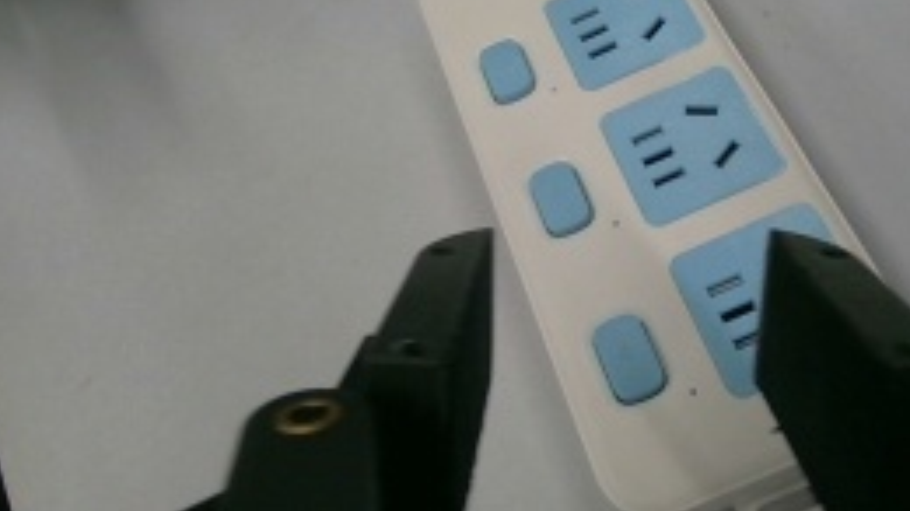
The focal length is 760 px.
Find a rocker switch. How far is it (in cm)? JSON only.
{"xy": [624, 355], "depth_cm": 16.2}
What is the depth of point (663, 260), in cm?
16.9
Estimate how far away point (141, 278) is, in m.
0.238
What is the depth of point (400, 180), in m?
0.231
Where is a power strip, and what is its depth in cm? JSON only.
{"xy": [649, 169], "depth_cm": 17.9}
